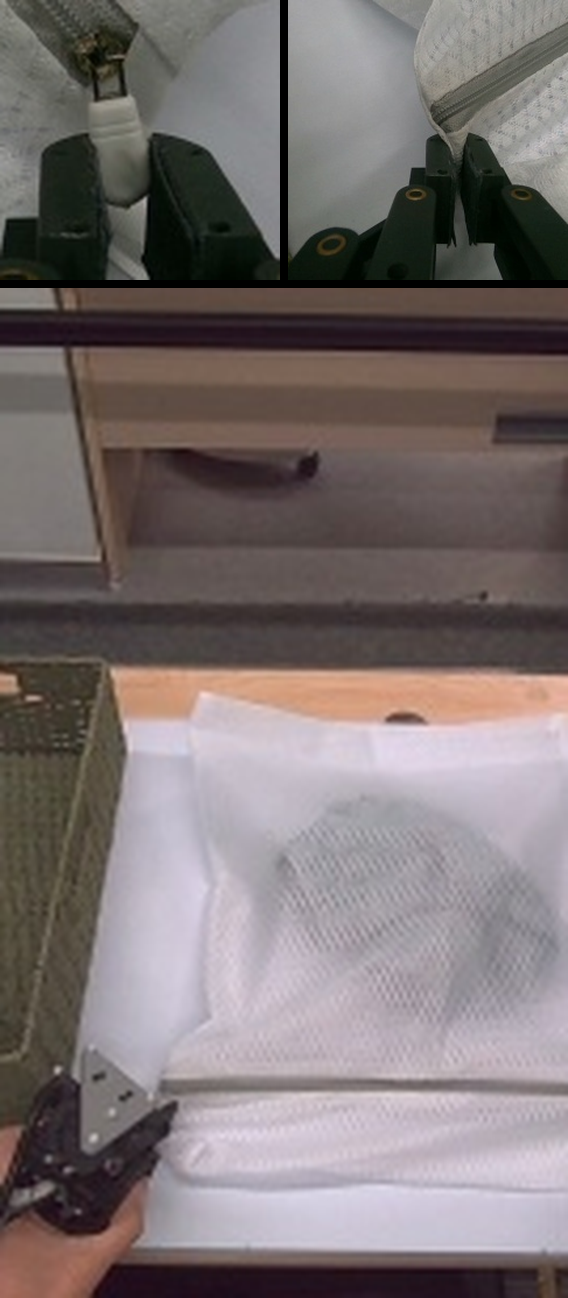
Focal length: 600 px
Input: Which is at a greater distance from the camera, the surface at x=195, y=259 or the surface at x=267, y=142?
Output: the surface at x=267, y=142
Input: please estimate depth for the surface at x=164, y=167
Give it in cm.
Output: 9.2 cm
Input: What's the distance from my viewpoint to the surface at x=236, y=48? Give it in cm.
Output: 15.1 cm
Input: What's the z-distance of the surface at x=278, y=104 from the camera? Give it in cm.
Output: 15.2 cm
